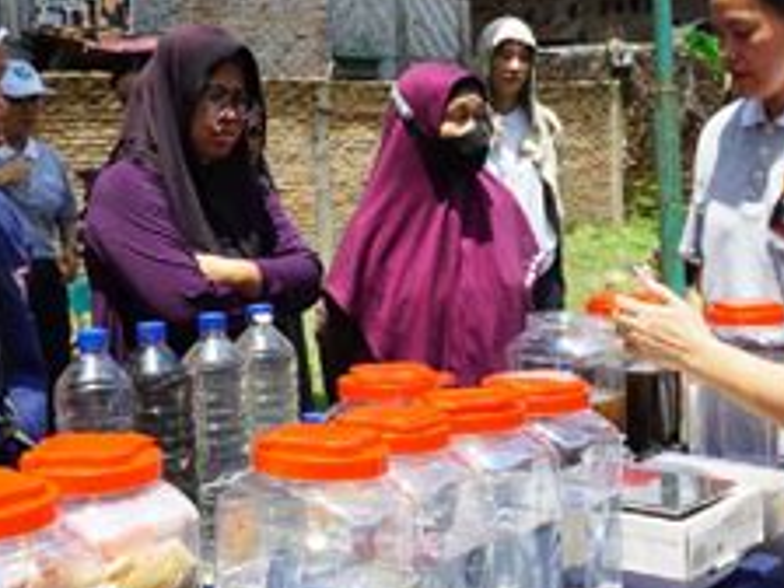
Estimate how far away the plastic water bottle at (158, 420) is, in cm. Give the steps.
Opposite edges: (154, 320), (174, 485)
Real size ≈ 31.2 cm
Apparent size = √((174 - 154)² + (485 - 320)²) = 166 px
Focal length ≈ 1200 px
Distance = focal length × real size / apparent size = 1200 × 31.2 / 166 = 225.5 cm
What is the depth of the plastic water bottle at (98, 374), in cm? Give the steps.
Opposite edges: (94, 326), (94, 431)
Real size ≈ 18.6 cm
Apparent size = 431 - 326 = 105 px
Distance = focal length × real size / apparent size = 1200 × 18.6 / 105 = 212.6 cm
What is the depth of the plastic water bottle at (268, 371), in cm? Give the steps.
Opposite edges: (262, 303), (272, 428)
Real size ≈ 25.0 cm
Apparent size = √((272 - 262)² + (428 - 303)²) = 125 px
Distance = focal length × real size / apparent size = 1200 × 25.0 / 125 = 240.0 cm
